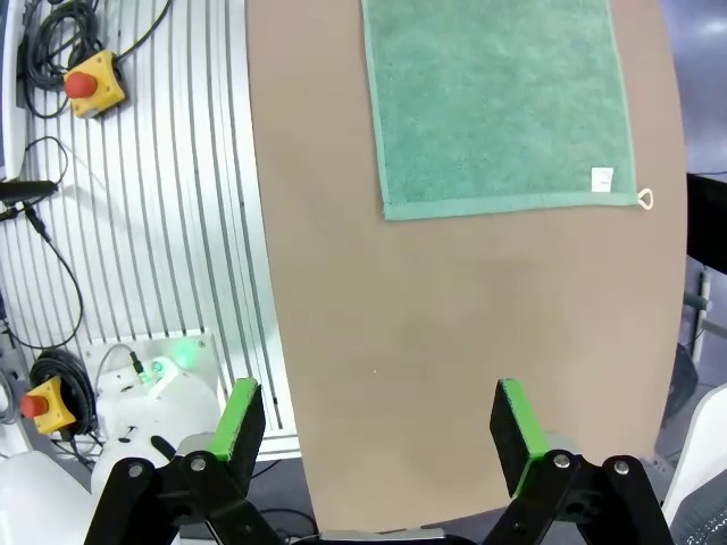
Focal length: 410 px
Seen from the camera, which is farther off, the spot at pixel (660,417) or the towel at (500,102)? The spot at pixel (660,417)
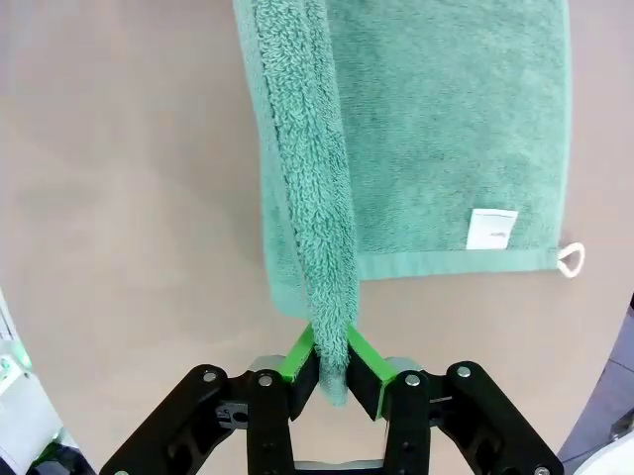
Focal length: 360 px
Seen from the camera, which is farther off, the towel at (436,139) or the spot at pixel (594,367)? The spot at pixel (594,367)
